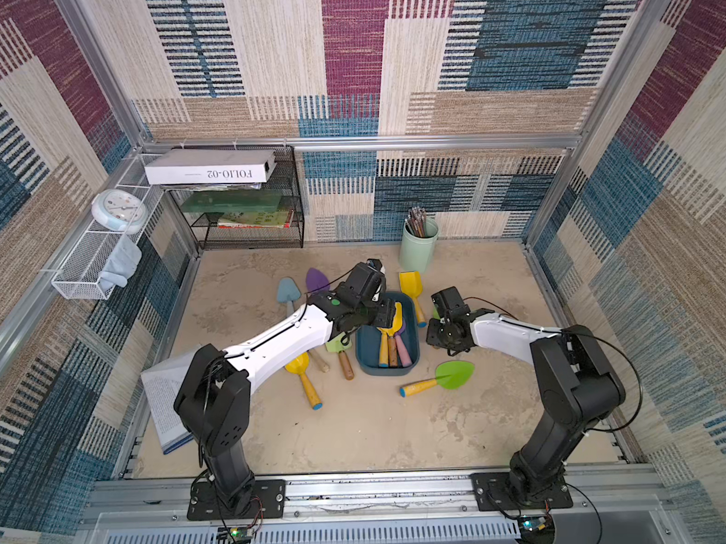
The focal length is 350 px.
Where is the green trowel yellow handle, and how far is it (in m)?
(451, 375), 0.924 m
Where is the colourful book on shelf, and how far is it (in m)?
(271, 219), 1.025 m
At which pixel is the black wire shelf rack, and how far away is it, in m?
(269, 215), 1.043 m
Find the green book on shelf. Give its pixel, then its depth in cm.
(197, 202), 101.1 cm
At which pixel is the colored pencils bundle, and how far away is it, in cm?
(416, 219), 105.4 cm
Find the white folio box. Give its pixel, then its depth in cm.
(206, 169), 80.2 cm
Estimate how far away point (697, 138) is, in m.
0.660
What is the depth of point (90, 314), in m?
0.774
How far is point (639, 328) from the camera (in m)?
0.809
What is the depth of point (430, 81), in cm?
85.2
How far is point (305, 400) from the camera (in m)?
0.884
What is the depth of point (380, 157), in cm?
102.3
